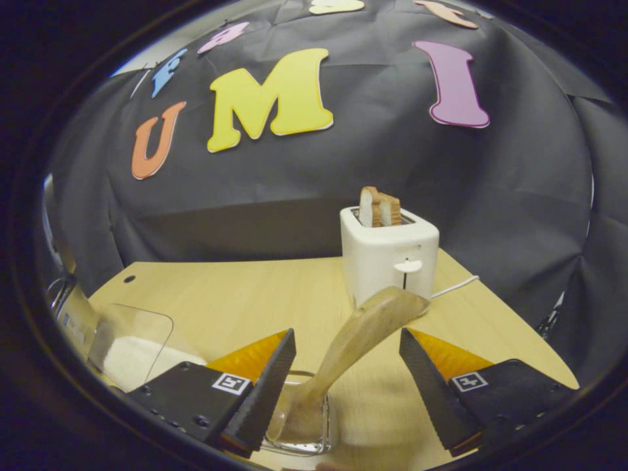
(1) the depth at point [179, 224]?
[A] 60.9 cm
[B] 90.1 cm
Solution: [A]
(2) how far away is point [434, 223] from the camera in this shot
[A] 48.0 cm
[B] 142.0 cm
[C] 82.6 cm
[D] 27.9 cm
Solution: [A]
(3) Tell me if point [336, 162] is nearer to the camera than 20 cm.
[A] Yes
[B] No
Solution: [B]
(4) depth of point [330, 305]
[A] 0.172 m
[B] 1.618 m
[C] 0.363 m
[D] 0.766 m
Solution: [C]
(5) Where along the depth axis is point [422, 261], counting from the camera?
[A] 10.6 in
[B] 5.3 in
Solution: [A]
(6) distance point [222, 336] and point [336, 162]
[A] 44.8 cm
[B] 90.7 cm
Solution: [A]
